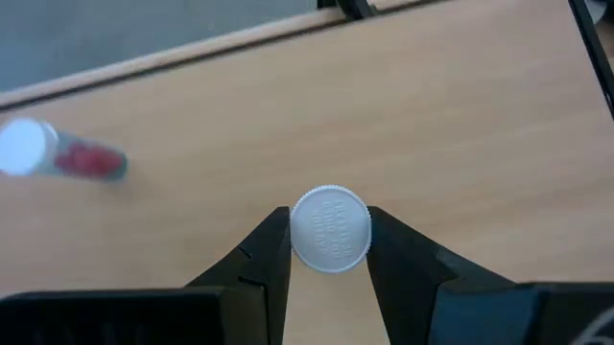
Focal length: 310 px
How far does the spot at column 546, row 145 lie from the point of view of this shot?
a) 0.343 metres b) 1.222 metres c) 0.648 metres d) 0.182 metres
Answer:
d
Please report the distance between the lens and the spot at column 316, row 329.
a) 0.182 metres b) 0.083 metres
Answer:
a
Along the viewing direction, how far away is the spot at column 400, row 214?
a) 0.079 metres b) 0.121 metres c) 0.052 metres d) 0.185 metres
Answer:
d
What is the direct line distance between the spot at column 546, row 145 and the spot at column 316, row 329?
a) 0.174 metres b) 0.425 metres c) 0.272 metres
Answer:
a
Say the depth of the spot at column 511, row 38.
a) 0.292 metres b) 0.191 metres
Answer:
b
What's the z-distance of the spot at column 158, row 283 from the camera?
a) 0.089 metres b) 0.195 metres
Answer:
b
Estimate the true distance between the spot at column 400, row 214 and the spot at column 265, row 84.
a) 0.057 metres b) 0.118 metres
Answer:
b
